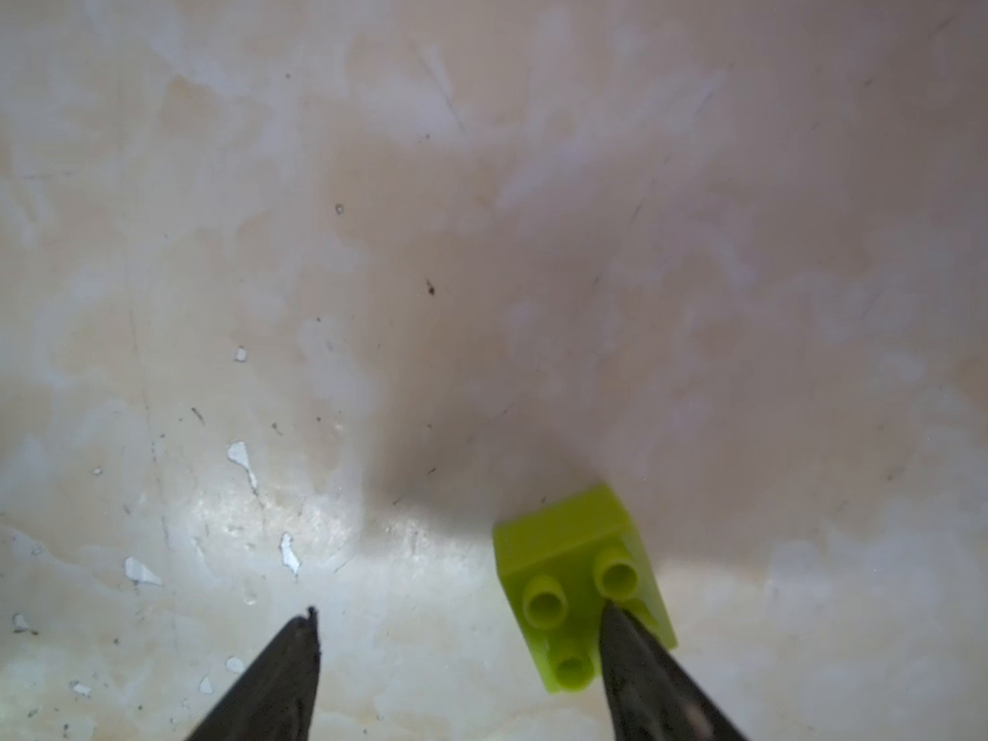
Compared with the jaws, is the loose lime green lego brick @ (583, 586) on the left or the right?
right
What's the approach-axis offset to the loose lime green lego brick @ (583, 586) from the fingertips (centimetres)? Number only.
0.9
